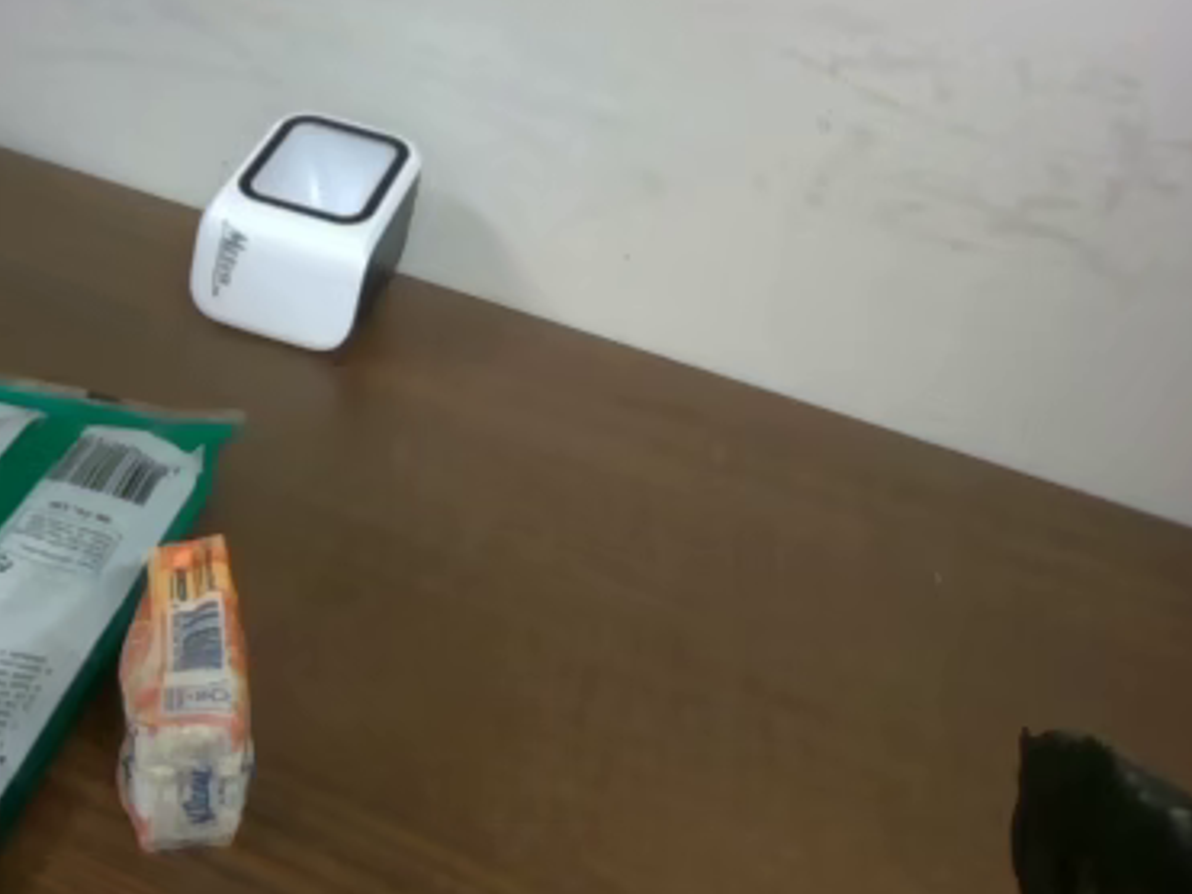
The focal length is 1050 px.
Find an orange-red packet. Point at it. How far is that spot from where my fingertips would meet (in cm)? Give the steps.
Where the fingertips would meet: at (476, 784), depth ≈ 9.5 cm
Orange-red packet: at (184, 770), depth ≈ 26.1 cm
Forward = object depth − fingertip depth = 26.1 − 9.5 = 16.6 cm
Right of the fingertips ≈ -7.4 cm
Down from the fingertips ≈ 5.8 cm
Straight-line distance = √(forward² + right² + down²) = √(16.6² + (-7.4)² + 5.8²) = 19.1 cm
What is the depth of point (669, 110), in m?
0.581
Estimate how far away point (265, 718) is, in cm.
32.5
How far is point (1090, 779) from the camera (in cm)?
8.3
